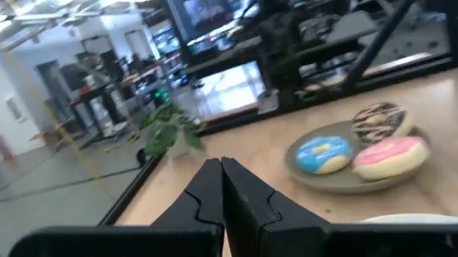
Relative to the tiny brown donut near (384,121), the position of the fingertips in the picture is lower.
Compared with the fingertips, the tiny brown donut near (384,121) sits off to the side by 28.3 cm to the right.
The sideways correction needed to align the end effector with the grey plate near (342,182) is 19.9 cm to the right.
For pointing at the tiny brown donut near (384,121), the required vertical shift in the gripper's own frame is down.
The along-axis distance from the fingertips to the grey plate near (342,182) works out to 22.9 cm.
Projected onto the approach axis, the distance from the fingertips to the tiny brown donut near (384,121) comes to 29.1 cm.
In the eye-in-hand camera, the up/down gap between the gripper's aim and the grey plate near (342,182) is 15.9 cm down.
